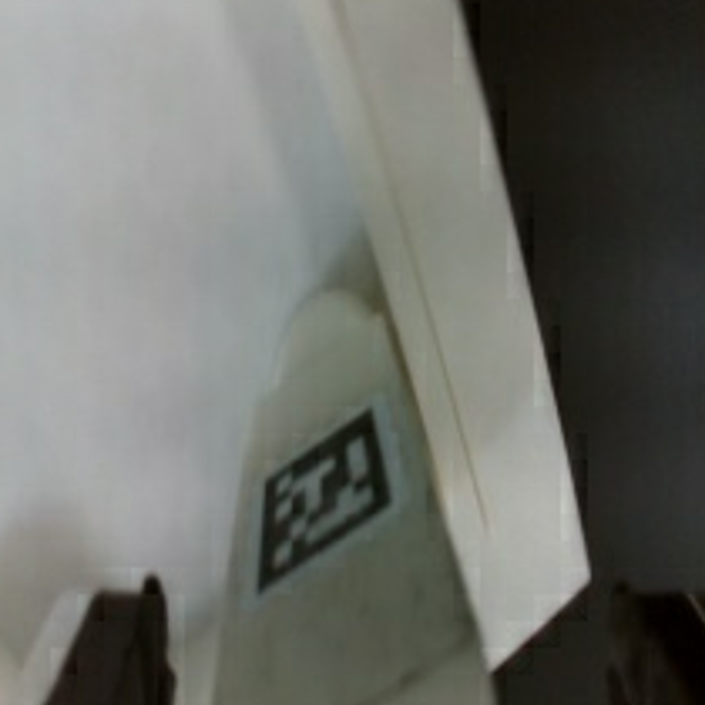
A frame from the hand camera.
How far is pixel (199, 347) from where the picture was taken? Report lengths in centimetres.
13.3 centimetres
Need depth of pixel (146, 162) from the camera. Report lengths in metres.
0.124 metres
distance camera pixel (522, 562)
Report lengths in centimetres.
12.4 centimetres
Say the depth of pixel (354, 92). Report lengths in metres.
0.103 metres
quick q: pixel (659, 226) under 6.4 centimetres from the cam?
no
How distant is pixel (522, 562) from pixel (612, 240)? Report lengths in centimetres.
5.6 centimetres
